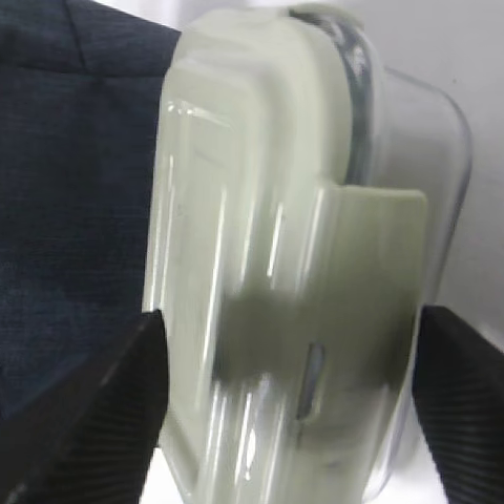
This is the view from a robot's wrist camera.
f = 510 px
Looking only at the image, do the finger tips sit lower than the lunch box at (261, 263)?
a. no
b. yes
b.

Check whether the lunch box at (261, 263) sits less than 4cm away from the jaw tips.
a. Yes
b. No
a.

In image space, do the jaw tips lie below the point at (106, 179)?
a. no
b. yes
b.

